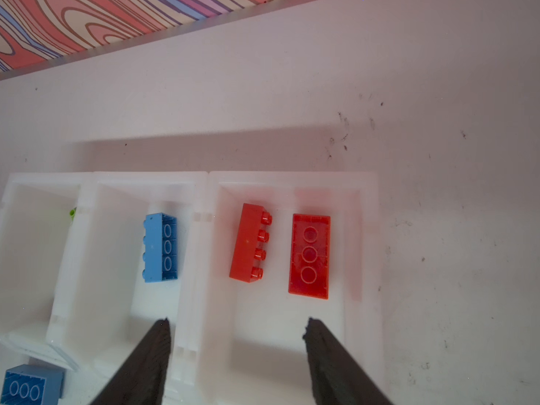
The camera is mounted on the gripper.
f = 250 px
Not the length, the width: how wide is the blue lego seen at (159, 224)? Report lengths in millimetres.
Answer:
About 32 mm
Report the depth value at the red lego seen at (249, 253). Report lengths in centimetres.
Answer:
About 21.4 cm
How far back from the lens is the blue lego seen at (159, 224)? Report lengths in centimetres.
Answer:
About 25.2 cm
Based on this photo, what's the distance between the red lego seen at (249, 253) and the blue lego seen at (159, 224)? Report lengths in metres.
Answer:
About 0.099 m
